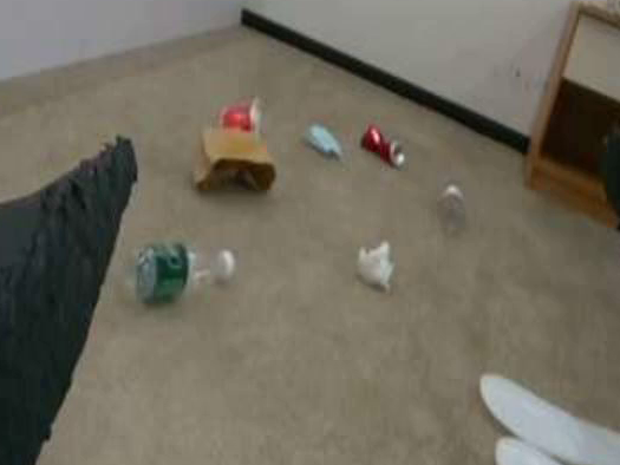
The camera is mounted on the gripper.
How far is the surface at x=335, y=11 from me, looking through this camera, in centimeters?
215.7 cm
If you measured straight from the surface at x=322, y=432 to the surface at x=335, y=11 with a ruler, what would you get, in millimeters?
1612 mm
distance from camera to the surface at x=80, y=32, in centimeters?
146.9 cm
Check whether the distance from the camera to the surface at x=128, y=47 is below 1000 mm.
no
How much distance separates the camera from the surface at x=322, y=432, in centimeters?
78.2 cm
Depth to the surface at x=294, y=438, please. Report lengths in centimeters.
76.2 cm
